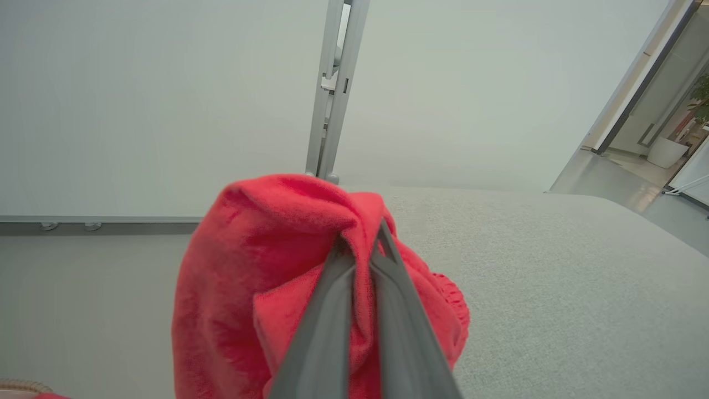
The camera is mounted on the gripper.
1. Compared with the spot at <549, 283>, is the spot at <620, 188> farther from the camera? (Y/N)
Y
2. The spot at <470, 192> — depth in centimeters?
About 58.6 cm
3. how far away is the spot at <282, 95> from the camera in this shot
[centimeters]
About 64.3 cm
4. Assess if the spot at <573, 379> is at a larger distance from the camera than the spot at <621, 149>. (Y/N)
N
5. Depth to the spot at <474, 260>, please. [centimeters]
About 38.6 cm
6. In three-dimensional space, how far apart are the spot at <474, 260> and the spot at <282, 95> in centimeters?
About 54.1 cm
